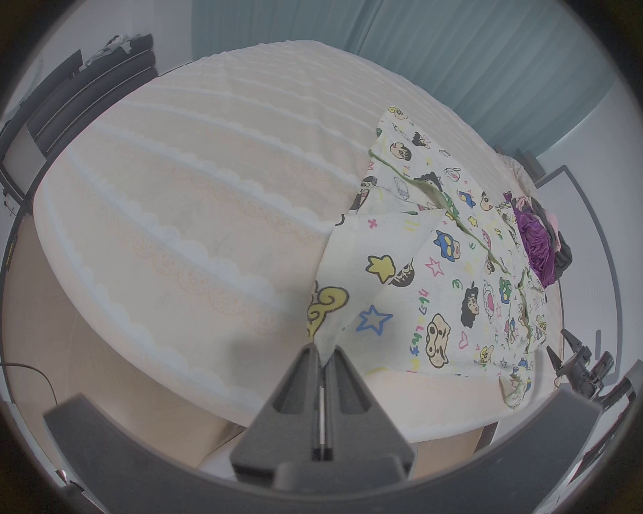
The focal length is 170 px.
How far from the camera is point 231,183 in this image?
0.144 meters

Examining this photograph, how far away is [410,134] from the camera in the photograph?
0.903 ft

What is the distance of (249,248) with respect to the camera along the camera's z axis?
129mm

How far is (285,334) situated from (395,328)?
0.083 metres

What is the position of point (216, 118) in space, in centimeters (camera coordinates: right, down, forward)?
(-13.8, -18.4, 17.0)

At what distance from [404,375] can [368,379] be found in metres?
0.036

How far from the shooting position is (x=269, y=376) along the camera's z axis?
4.01 inches

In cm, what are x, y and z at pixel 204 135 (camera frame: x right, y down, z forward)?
(-13.8, -14.5, 15.6)

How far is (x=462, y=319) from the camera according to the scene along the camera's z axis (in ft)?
0.488

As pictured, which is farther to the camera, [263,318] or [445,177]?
[445,177]

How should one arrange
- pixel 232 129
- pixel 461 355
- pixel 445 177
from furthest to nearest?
pixel 445 177
pixel 232 129
pixel 461 355

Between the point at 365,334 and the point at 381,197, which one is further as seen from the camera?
the point at 381,197

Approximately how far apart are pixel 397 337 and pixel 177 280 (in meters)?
0.171

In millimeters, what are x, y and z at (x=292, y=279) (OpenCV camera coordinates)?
(-21, 17, 130)

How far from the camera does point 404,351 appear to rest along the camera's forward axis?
0.120m

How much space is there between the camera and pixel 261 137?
0.572ft

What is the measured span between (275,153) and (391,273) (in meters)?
0.169

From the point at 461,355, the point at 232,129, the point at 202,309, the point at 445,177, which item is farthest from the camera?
the point at 445,177

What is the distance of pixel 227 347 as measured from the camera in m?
0.101

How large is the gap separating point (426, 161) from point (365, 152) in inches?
5.27

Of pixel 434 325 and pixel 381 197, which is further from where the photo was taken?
pixel 381 197

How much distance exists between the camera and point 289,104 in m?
0.215

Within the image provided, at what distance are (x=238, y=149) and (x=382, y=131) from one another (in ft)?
0.761
